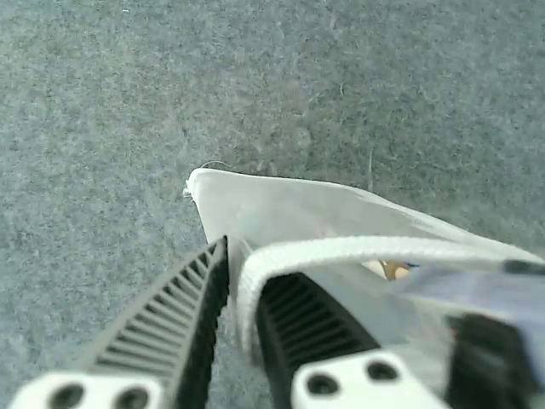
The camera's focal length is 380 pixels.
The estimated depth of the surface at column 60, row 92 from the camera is 28.4 cm.
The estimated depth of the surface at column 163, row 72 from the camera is 29.2 cm.
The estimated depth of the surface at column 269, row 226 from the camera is 26.1 cm.
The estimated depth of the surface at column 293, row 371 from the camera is 8.3 cm.
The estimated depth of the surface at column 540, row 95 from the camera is 31.9 cm.
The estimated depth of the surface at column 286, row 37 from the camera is 30.2 cm.
